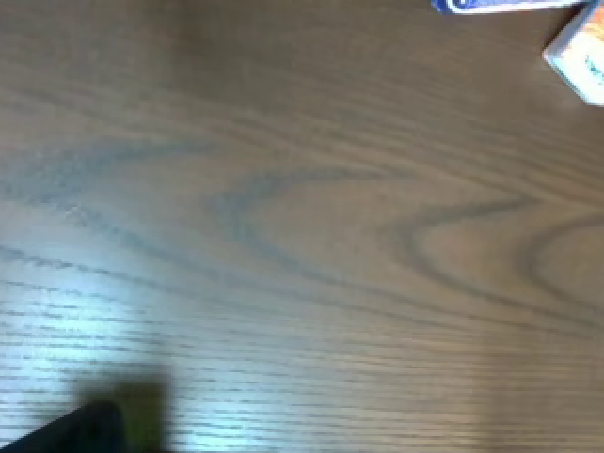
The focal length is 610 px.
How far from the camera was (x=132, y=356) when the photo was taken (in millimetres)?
365

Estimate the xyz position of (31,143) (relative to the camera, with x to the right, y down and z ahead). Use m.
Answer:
(-0.134, -0.042, 0.339)

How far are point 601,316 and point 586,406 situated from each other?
0.07 metres

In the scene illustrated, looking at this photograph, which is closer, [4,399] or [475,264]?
[4,399]

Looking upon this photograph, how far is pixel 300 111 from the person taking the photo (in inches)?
14.47

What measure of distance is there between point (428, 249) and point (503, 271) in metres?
0.06

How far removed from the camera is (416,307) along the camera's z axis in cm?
40.3

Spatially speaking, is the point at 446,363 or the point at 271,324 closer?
the point at 271,324

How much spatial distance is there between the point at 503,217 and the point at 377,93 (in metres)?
0.12

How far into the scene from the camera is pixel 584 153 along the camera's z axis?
41.8 centimetres

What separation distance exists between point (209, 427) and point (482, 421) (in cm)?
19.0

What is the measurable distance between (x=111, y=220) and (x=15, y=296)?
60 millimetres

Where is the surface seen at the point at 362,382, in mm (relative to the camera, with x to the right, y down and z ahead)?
(41, 102, 400)

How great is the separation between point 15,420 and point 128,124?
168mm

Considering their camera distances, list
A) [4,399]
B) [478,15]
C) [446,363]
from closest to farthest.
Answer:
[4,399], [478,15], [446,363]

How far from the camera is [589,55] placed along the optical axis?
1.224ft

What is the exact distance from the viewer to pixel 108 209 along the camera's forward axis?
352 mm

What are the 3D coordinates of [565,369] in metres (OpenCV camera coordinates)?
(0.200, 0.110, 0.439)

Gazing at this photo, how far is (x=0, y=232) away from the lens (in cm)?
34.2

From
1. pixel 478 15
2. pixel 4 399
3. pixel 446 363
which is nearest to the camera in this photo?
pixel 4 399

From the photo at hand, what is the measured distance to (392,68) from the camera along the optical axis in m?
0.38

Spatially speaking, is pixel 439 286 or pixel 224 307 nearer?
pixel 224 307

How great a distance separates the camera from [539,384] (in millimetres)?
435
